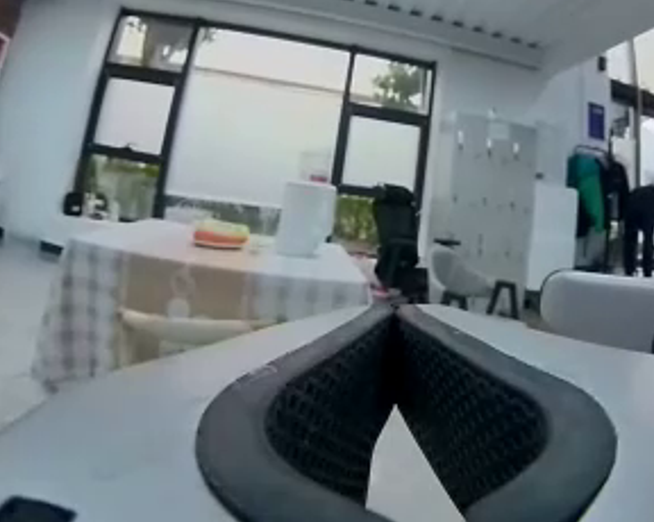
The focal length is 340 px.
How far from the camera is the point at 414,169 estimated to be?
11.083 feet

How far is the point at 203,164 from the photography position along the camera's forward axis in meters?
3.19

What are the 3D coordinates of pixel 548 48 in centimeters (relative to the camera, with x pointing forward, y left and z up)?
(272.8, -241.0, 217.1)

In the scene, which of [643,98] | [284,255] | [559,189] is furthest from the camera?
[643,98]

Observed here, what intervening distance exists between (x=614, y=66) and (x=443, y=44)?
9.335 ft

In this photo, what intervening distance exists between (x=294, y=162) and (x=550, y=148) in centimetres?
252.7

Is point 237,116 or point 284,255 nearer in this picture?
point 284,255

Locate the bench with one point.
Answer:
(196, 332)

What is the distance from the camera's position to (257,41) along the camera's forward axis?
2999 mm

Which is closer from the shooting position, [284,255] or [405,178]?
[284,255]

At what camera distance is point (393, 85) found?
3.17m

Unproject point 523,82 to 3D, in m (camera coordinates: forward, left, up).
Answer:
(2.965, -2.131, 1.825)

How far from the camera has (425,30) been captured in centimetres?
271.5

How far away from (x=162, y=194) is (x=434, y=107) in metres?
2.84

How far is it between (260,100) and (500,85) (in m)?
2.55

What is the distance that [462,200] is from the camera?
272.5 cm

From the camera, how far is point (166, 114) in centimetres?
308.6

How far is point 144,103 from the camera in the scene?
120.08 inches
